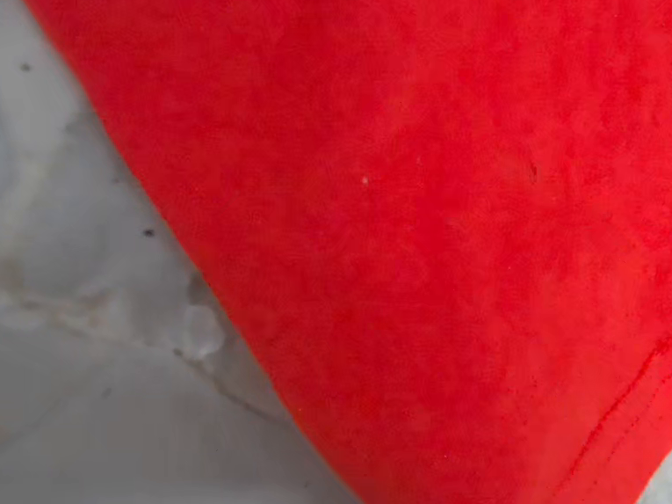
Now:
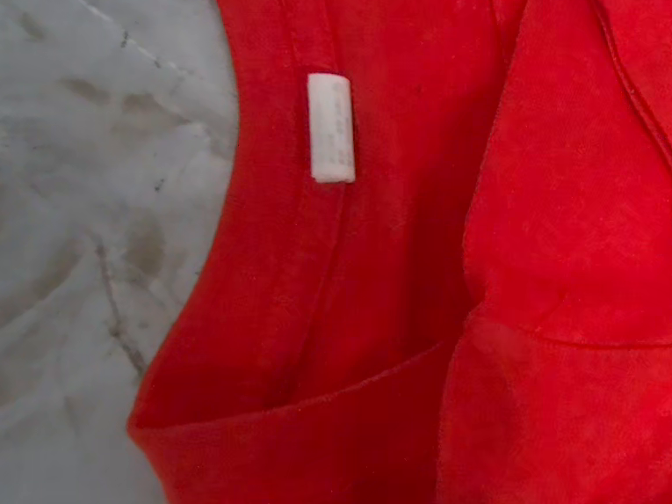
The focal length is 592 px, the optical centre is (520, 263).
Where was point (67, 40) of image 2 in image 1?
out of view
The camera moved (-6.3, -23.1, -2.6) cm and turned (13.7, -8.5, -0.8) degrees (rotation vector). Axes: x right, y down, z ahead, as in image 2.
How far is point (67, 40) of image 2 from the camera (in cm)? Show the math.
Same point in image 1: out of view, so can't triangulate
Depth ~ 14.3 cm
